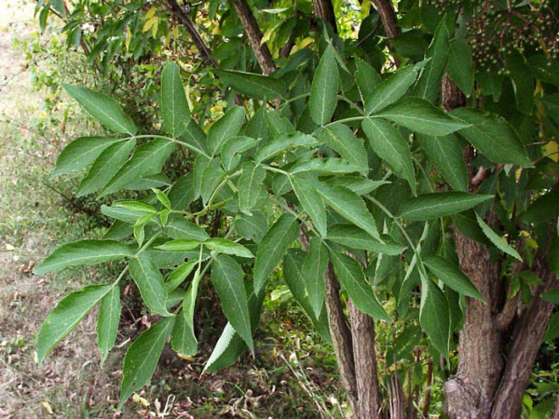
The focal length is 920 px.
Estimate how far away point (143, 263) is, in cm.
90.5
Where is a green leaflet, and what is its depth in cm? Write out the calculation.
Pixel: (83, 254)
Edge pixels: (34, 268), (127, 246)
Size in the image = √((127 − 34)² + (268 − 246)²) = 96 px
Actual size ≈ 9.5 cm
Distance = focal length × actual size / size in the image = 920 × 9.5 / 96 = 91.0 cm
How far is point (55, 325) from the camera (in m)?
0.895
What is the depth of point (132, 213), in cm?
94.3
